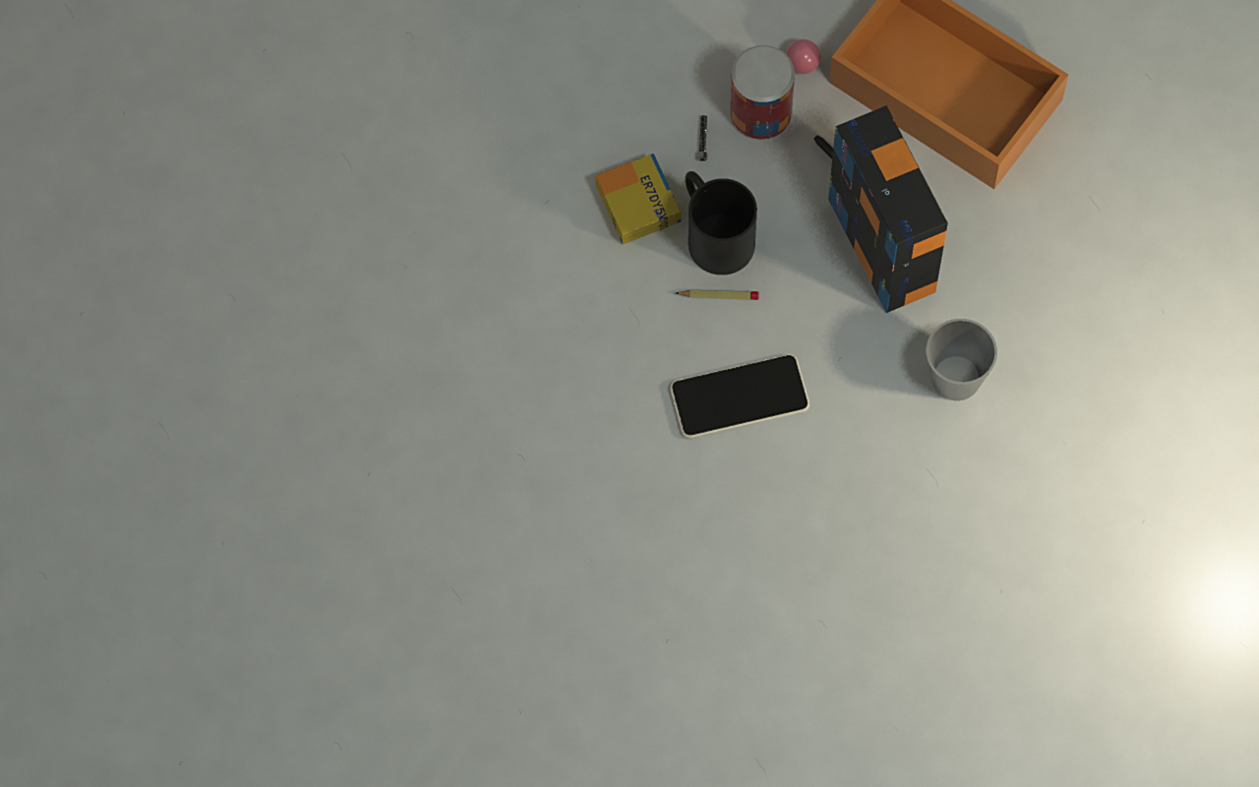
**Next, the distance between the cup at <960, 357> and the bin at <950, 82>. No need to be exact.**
1 ft

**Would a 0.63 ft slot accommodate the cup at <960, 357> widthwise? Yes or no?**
yes

